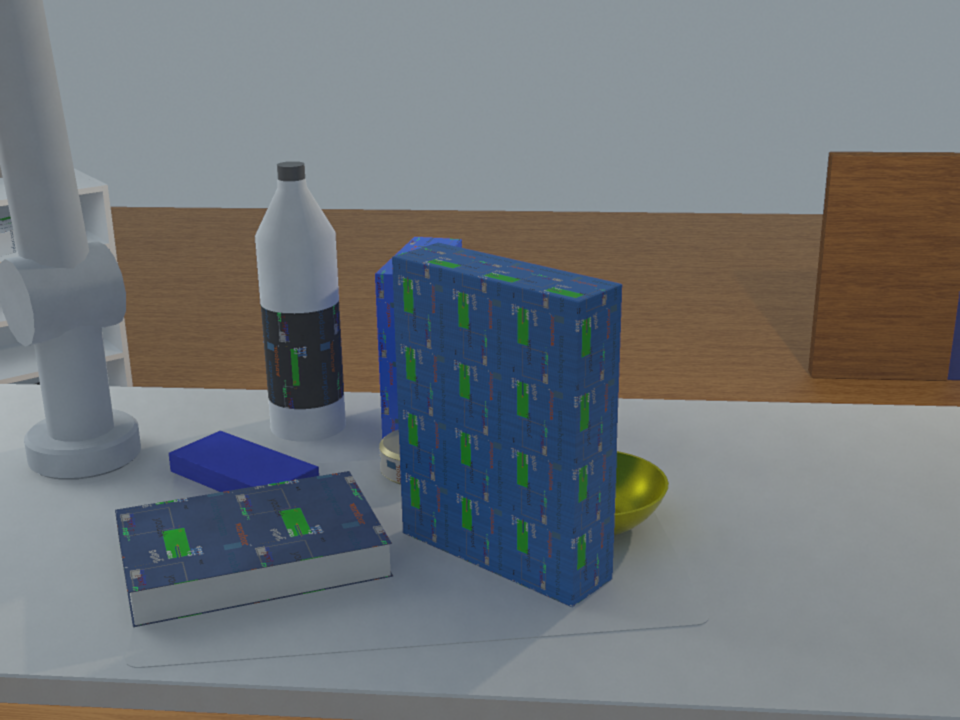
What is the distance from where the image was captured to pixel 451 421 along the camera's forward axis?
1.071 meters

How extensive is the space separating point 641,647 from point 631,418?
46.8cm

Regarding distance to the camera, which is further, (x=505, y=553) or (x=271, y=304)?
(x=271, y=304)

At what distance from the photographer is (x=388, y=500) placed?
4.027ft

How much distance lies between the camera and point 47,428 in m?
1.303

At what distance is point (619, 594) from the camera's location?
41.59 inches

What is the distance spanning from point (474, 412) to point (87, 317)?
1.512 ft

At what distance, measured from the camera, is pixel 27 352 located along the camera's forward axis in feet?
10.126

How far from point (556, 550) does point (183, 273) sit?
3.998 m

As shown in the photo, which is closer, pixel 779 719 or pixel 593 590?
pixel 779 719

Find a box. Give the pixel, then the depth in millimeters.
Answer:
[235, 463], 1258 millimeters

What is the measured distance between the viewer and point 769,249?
5.023m

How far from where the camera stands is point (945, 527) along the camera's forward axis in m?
1.165

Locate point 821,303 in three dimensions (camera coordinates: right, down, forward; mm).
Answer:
(1025, -170, 3582)

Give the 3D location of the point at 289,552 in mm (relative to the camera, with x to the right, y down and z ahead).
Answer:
(-170, 171, 1062)

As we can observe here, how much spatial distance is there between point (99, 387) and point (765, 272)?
3775 millimetres

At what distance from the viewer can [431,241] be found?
138.9 centimetres

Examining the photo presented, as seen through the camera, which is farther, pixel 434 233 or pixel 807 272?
pixel 434 233
